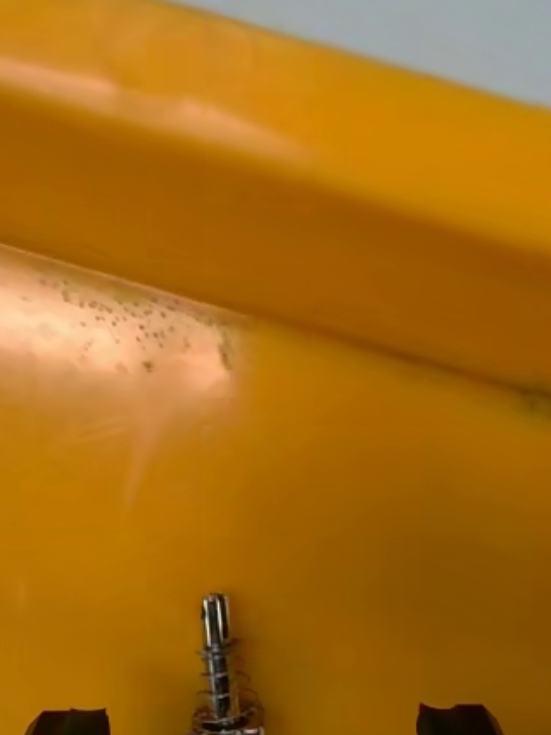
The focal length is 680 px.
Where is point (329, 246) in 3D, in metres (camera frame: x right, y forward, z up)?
(0.007, 0.090, 0.016)

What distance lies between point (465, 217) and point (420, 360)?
6.6cm

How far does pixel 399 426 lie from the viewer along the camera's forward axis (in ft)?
0.450

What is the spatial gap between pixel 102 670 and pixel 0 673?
2.0 centimetres

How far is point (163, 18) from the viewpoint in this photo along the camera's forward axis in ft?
0.241

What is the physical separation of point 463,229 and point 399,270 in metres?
0.017

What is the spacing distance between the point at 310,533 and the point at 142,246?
0.210 ft

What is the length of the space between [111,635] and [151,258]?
7.4 centimetres

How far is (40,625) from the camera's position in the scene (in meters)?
0.132

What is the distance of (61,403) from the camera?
0.449 ft

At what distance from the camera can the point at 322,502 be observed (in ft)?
0.443

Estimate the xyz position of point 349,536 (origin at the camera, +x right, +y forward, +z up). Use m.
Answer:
(0.015, 0.134, -0.034)

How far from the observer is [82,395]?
0.450 ft

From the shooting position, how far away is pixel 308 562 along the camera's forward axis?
5.26 inches

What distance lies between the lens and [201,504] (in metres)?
0.135

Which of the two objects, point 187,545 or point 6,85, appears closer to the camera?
point 6,85

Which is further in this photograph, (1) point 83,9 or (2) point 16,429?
(2) point 16,429

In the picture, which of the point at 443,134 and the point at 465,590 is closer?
the point at 443,134

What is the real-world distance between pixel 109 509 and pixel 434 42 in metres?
0.119

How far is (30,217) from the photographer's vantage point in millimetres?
116

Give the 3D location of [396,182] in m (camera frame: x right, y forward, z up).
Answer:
(0.013, 0.072, 0.019)
